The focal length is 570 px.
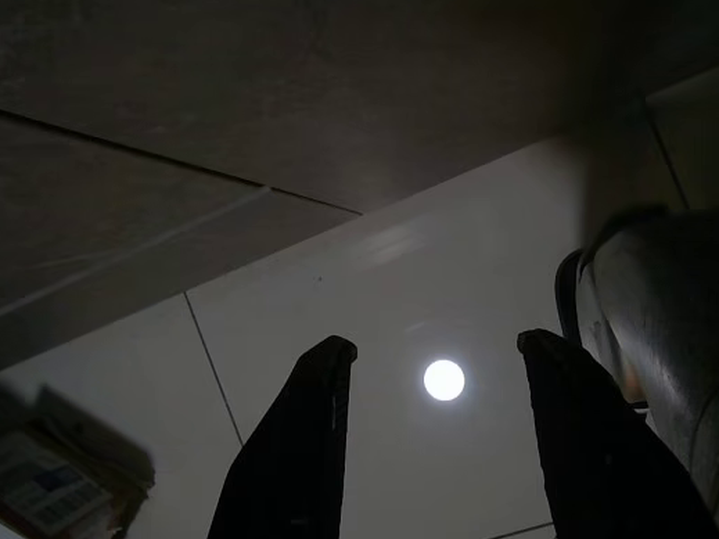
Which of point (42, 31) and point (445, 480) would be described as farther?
point (445, 480)

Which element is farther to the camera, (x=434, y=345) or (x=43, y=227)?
(x=434, y=345)

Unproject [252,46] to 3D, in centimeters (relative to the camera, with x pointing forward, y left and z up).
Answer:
(17.3, 3.2, 6.8)

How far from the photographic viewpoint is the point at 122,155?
0.712 feet

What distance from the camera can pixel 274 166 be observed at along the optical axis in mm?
304

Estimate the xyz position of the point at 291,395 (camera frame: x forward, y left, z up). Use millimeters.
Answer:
(86, 10, -19)

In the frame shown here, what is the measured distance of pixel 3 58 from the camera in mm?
137

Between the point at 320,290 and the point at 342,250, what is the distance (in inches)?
2.16

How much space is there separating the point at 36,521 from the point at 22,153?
569mm

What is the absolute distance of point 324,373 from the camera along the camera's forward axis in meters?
0.089

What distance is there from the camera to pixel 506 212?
603 mm

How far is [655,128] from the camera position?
0.562 m

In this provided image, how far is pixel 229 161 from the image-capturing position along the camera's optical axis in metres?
0.268

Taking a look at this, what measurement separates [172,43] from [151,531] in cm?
77.1

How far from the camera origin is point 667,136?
1.838 feet

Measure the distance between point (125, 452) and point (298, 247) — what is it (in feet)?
1.235

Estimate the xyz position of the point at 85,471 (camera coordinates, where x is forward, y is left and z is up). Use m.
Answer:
(0.706, 0.338, -0.250)

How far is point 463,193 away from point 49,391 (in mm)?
625

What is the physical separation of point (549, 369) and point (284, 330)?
1.987 ft

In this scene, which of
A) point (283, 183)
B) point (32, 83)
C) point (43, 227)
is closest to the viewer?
point (32, 83)

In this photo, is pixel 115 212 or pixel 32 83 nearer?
pixel 32 83

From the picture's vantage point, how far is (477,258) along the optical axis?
0.617 metres

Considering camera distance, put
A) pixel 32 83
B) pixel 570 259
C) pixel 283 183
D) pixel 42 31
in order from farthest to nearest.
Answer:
pixel 570 259, pixel 283 183, pixel 32 83, pixel 42 31
